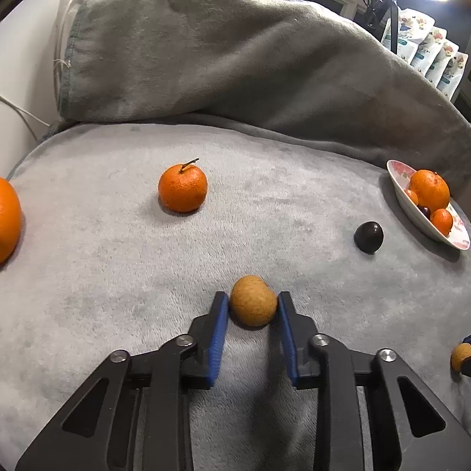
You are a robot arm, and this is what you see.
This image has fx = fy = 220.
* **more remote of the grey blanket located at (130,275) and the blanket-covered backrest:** blanket-covered backrest
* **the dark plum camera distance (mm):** 170
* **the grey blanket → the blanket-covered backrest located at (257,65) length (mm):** 243
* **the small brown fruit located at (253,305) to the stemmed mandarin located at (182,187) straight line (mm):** 90
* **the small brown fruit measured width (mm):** 28
